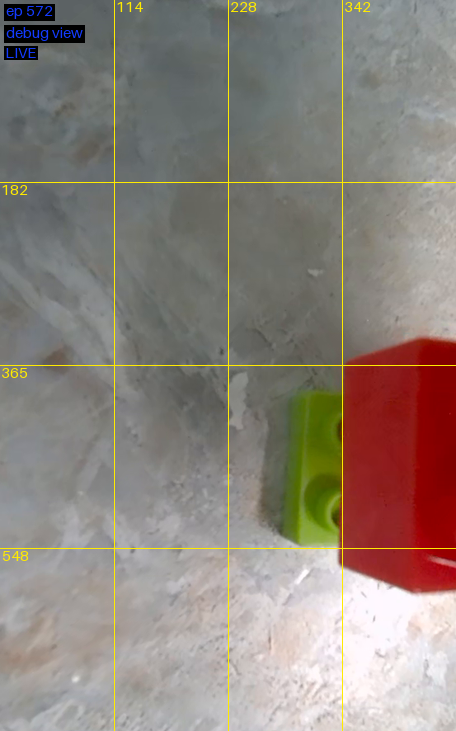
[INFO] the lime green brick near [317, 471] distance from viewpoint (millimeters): 111
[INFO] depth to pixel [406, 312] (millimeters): 129
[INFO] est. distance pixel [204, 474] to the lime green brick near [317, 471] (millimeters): 21
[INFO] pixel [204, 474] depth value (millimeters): 113
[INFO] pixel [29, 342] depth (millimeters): 111
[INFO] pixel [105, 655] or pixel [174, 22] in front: pixel [105, 655]
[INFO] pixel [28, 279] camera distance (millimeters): 113
